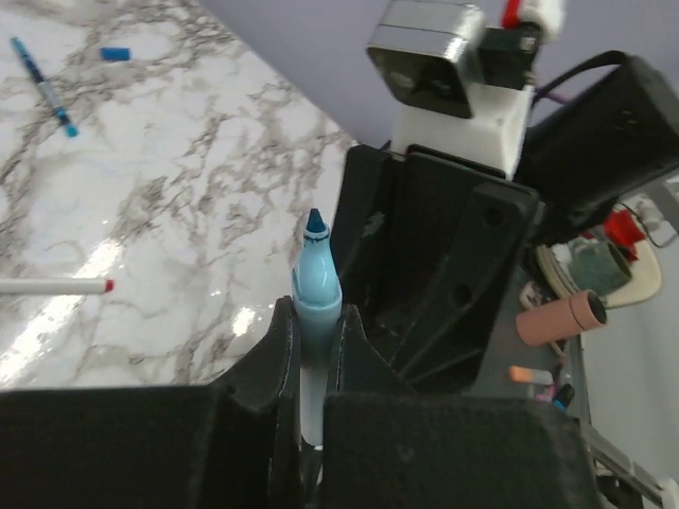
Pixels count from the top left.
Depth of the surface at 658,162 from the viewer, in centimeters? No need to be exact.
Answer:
19 centimeters
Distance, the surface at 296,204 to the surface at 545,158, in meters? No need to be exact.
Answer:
0.38 meters
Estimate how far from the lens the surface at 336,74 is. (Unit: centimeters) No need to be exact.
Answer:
68 centimeters
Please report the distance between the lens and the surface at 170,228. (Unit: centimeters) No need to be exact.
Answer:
44 centimeters
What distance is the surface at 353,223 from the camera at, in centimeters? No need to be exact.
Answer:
19 centimeters
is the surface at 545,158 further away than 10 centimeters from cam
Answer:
yes
